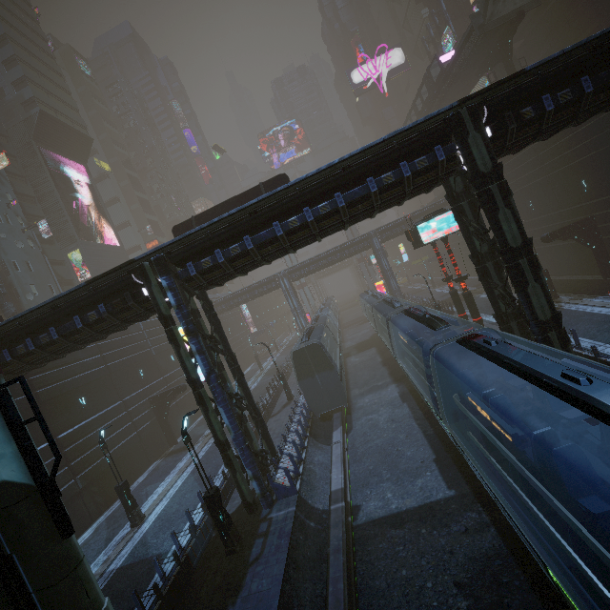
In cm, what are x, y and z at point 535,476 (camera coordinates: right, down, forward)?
(531, 395, 704)

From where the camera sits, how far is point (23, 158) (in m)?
42.3

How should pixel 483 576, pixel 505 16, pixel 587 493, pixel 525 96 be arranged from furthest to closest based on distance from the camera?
pixel 505 16 > pixel 525 96 > pixel 483 576 > pixel 587 493

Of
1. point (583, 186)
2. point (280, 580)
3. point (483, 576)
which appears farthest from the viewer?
point (583, 186)

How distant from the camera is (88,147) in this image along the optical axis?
165ft

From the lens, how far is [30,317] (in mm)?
14211

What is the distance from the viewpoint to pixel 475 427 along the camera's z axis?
10.4 m

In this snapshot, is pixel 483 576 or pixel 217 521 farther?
pixel 217 521

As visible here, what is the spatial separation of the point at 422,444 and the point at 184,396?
85.0 feet

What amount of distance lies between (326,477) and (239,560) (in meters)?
5.57

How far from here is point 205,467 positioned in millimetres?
20438

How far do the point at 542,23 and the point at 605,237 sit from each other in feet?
86.8

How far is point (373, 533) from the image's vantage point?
1137cm

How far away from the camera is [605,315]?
700 inches

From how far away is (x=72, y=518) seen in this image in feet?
60.3

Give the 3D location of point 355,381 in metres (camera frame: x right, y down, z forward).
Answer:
(4.60, 6.92, 27.52)

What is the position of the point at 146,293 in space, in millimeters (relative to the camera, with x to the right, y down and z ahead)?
(-6943, -521, 13344)

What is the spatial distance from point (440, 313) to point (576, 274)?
12587mm

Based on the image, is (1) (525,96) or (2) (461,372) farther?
(1) (525,96)

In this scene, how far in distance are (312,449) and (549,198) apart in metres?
28.7

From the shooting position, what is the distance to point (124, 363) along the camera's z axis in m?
26.7

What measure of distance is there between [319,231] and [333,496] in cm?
1133

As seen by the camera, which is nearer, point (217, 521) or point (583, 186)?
point (217, 521)
